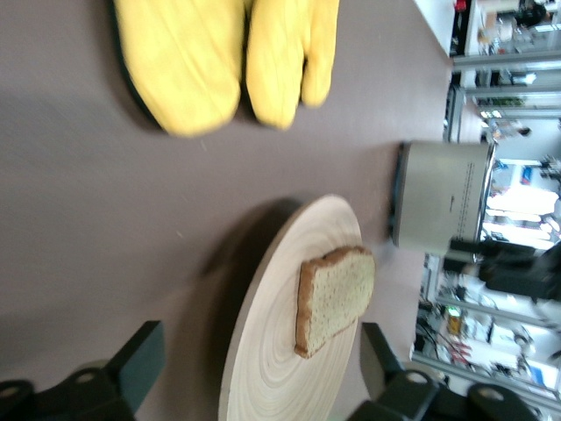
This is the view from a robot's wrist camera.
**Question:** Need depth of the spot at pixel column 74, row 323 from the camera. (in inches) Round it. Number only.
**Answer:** 7

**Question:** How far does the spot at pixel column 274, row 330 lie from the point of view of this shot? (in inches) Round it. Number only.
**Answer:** 13

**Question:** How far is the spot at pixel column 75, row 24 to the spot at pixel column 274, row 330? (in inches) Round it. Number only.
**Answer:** 11

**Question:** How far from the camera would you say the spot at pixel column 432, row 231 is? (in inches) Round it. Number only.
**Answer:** 28

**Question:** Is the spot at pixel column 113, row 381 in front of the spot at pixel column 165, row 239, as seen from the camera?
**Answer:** yep

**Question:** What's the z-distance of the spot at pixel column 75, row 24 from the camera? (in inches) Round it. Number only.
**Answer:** 6

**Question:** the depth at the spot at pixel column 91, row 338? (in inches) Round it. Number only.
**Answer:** 8

